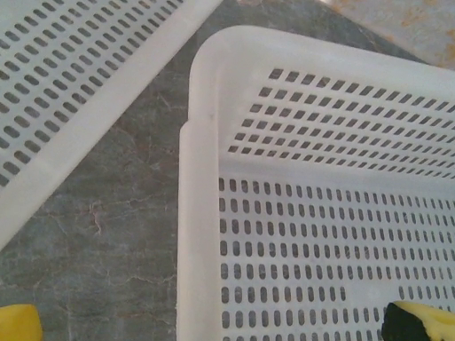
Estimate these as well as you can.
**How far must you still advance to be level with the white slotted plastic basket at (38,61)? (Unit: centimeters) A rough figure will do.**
19

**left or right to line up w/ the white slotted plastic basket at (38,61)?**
left

